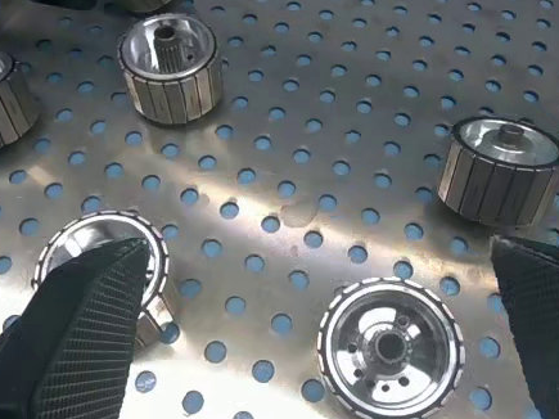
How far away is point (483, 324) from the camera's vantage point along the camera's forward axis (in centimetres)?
16.5

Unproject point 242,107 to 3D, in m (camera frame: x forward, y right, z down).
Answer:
(0.207, -0.015, -0.042)

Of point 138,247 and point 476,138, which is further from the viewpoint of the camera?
point 476,138

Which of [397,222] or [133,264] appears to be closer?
[133,264]

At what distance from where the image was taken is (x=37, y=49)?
216 mm

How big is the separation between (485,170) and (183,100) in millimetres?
106

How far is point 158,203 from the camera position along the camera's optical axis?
0.182 meters

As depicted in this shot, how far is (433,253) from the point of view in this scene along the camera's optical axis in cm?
17.7

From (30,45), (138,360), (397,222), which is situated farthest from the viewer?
(30,45)

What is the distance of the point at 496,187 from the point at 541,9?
0.135m

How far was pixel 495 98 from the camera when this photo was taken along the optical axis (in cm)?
21.3

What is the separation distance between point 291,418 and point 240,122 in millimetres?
110

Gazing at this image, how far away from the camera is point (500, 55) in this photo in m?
0.227

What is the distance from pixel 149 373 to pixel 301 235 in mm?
67

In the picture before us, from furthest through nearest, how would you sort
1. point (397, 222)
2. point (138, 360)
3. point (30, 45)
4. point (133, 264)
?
1. point (30, 45)
2. point (397, 222)
3. point (138, 360)
4. point (133, 264)

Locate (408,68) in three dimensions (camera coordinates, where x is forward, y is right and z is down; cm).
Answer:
(21.9, 5.5, -6.1)

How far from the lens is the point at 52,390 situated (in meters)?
0.061

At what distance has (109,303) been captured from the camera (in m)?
0.080

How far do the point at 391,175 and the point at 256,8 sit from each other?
10.7 centimetres

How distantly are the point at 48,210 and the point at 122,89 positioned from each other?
6.1 cm

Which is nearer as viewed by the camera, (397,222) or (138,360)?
(138,360)

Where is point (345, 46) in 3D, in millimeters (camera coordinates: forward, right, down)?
(227, 29, -73)

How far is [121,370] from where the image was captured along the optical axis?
86mm
